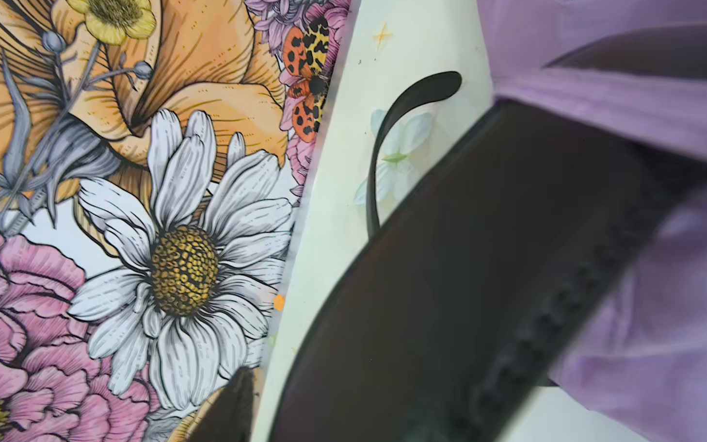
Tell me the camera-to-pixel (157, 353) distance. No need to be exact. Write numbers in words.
Three hundred seventy millimetres

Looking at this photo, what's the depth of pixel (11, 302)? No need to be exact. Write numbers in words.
Two hundred sixty-five millimetres

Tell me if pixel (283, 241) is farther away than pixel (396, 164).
Yes

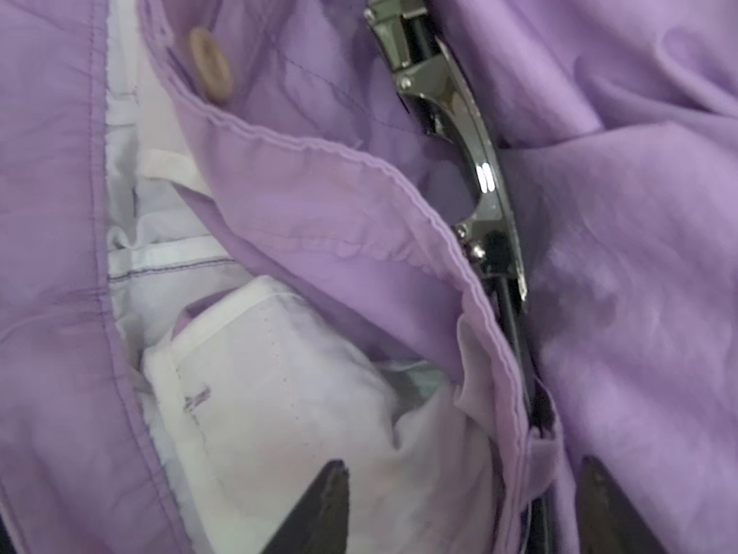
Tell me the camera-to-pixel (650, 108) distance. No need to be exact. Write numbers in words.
Ninety-two millimetres

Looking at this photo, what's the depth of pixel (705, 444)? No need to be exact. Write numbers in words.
Ninety-eight millimetres

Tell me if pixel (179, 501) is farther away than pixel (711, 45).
Yes

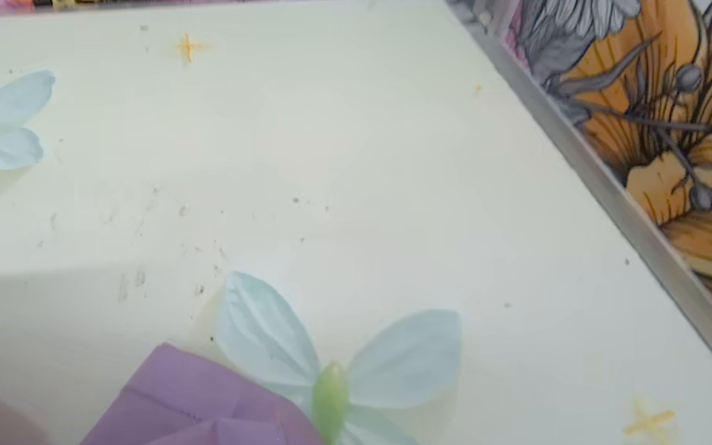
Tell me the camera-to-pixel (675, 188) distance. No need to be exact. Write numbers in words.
Three hundred sixty-one millimetres

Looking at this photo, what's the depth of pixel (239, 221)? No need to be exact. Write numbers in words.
Two hundred sixty-three millimetres

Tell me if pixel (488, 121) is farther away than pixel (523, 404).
Yes

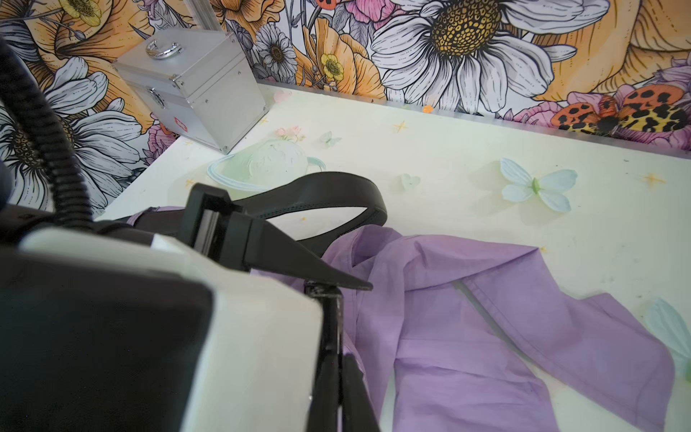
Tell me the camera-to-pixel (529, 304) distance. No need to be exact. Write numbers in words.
Two hundred sixty-five millimetres

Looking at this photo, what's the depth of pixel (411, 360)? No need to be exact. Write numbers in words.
Two hundred seventy-eight millimetres

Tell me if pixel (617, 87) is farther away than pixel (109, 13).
No

